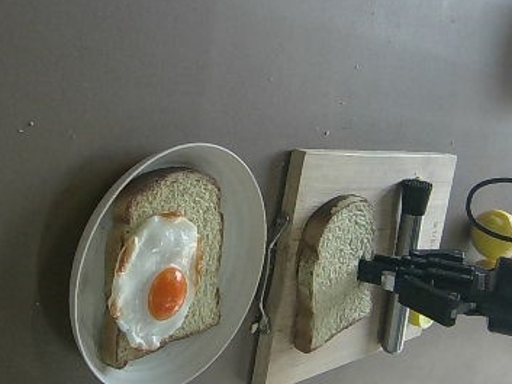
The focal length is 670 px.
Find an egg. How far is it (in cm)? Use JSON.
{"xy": [160, 263], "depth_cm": 49.0}
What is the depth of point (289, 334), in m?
0.67
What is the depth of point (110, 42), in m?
0.46
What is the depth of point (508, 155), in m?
1.02
